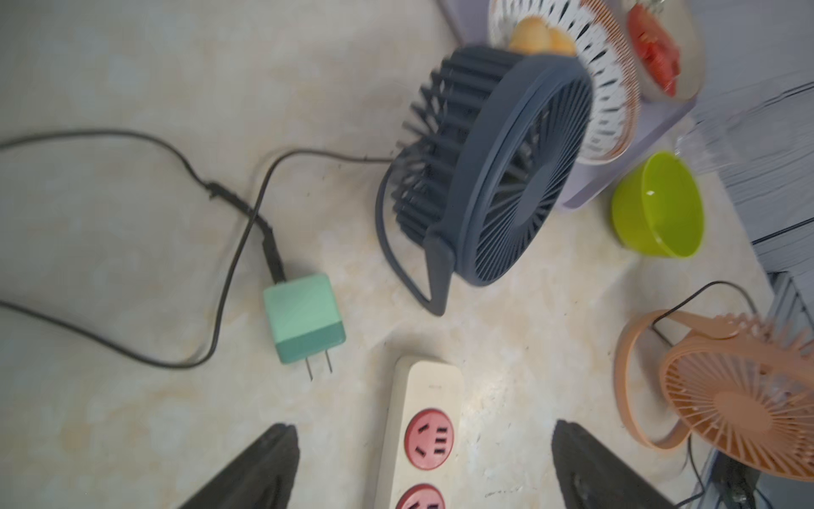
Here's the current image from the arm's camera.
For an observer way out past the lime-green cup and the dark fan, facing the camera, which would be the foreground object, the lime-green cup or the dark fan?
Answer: the lime-green cup
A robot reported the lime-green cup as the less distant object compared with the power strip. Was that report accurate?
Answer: no
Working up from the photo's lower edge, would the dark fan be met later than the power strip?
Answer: yes
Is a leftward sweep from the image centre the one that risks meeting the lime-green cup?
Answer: no
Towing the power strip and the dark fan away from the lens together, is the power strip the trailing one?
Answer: no
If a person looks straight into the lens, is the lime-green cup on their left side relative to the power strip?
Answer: yes
